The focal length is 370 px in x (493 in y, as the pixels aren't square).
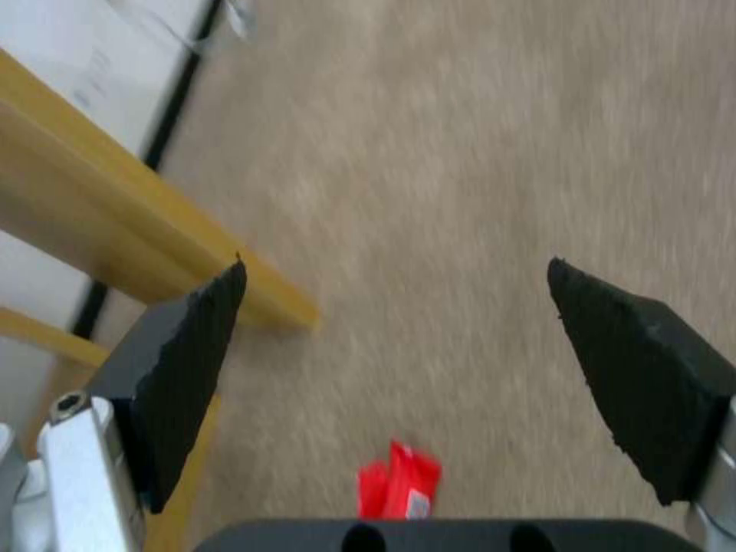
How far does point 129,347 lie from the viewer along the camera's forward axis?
85 millimetres

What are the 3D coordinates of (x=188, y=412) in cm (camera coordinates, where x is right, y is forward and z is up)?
(-4.3, 9.0, -2.5)

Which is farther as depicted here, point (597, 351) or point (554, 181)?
point (554, 181)

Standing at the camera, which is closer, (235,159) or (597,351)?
(597,351)

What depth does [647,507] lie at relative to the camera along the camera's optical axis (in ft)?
0.914

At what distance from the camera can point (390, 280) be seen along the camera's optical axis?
1.560 feet

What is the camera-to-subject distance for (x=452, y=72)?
0.541 meters

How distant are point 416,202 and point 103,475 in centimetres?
45.8

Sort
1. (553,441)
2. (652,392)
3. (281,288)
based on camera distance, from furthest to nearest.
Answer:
(281,288)
(553,441)
(652,392)

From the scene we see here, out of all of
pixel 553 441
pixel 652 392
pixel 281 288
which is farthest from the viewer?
pixel 281 288

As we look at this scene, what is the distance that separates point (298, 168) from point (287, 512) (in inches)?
16.48

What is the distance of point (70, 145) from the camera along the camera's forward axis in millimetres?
280

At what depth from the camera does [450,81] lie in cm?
53.8

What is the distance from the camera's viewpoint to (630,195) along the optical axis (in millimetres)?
359

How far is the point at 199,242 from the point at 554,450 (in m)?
0.364

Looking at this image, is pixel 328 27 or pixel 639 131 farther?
pixel 328 27

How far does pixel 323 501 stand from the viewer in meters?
0.418

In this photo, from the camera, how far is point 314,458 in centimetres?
44.2

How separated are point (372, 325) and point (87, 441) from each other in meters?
0.405

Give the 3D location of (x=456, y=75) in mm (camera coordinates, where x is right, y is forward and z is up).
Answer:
(128, 536, 214)

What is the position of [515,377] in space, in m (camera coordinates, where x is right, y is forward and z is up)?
(0.143, 0.358, -0.075)

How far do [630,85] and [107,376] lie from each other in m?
0.491

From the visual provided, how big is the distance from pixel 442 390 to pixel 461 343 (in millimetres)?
43
